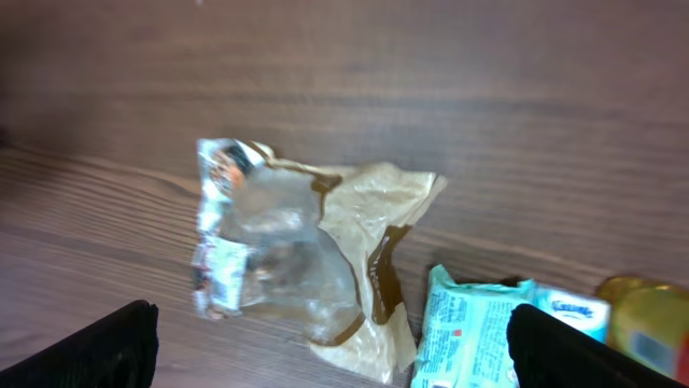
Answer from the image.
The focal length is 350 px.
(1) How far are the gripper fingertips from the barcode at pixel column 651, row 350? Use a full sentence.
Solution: Measured from the fingertips, the barcode at pixel column 651, row 350 is 23.9 centimetres away.
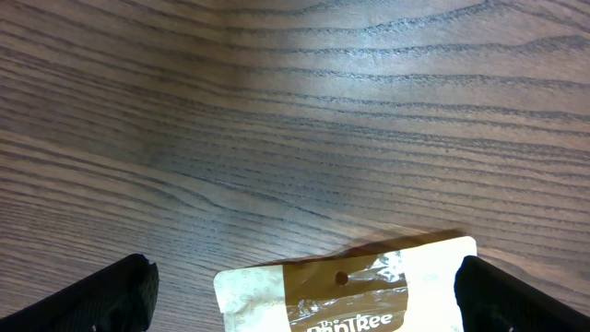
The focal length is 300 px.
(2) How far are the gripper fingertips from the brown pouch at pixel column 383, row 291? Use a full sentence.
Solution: Measured from the fingertips, the brown pouch at pixel column 383, row 291 is 9.9 centimetres away.
